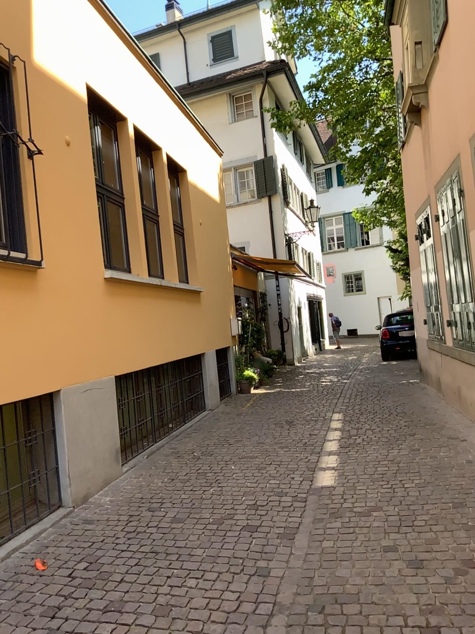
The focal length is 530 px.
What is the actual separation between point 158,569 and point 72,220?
318 centimetres

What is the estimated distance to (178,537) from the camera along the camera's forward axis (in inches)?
147

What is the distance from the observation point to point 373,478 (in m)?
4.60

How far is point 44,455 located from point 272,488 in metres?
1.97

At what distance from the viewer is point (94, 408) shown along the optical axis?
4980 millimetres

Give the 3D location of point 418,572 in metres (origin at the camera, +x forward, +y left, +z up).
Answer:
(2.94, -1.00, -1.43)

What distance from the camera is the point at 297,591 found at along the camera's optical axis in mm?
2891

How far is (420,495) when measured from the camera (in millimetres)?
4055

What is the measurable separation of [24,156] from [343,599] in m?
3.94

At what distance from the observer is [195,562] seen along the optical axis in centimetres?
334

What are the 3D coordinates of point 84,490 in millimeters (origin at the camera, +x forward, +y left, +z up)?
(4727, 1385, -1570)

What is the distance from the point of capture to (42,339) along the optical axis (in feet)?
14.1

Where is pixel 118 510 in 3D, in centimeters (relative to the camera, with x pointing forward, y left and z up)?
(433, 98, -160)

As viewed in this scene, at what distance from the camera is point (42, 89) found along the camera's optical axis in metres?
4.72

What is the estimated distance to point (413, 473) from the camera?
4.57 m

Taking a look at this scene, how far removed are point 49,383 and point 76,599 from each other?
5.95ft
